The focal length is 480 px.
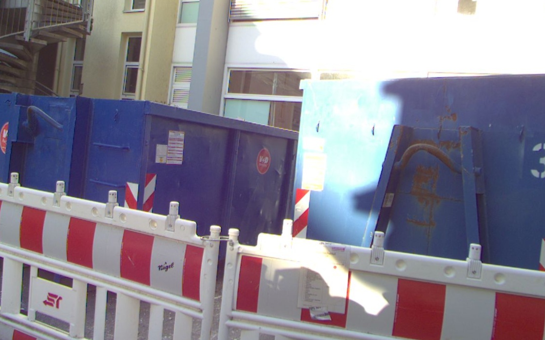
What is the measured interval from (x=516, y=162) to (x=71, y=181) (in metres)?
3.44

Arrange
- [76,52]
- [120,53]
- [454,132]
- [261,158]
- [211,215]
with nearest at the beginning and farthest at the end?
[454,132] < [211,215] < [261,158] < [120,53] < [76,52]

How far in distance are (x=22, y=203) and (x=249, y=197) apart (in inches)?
93.8

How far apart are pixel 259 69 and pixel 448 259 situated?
8687 millimetres

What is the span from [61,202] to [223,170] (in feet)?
5.26

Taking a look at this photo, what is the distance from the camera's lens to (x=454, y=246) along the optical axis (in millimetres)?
3355

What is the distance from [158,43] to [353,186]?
9.22 metres

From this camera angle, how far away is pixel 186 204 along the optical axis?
4497 mm

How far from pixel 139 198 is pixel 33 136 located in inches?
61.9

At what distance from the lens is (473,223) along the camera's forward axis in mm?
3116

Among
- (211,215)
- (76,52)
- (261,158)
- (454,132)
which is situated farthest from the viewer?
(76,52)

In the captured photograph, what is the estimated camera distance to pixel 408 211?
11.7 feet

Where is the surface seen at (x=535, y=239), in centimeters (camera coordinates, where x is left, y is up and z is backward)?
(-158, -40, -307)

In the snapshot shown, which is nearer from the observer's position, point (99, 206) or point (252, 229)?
point (99, 206)

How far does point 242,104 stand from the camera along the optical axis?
38.1ft

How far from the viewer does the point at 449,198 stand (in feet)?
11.1

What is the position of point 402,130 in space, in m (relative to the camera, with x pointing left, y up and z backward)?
(-0.90, 0.26, -3.44)

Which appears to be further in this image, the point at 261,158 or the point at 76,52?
the point at 76,52

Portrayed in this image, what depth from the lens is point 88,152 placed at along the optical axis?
13.9 ft

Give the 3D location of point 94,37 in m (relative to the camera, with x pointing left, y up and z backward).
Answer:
(4.67, 3.35, -12.24)

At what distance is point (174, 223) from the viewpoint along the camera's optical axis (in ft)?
14.4

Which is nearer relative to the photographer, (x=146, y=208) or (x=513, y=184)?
(x=513, y=184)

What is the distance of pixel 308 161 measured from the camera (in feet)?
21.5
